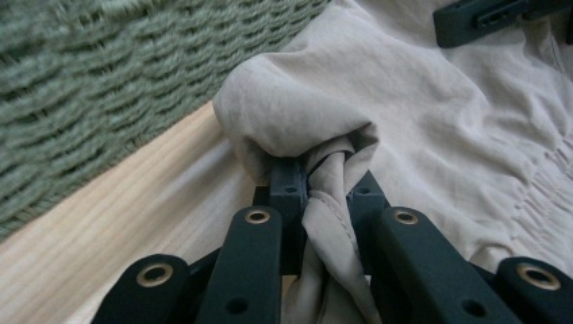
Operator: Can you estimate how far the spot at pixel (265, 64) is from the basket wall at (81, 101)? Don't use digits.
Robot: Eight centimetres
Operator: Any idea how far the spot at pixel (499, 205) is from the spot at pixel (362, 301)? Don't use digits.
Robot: Twelve centimetres
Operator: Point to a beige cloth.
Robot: (331, 182)
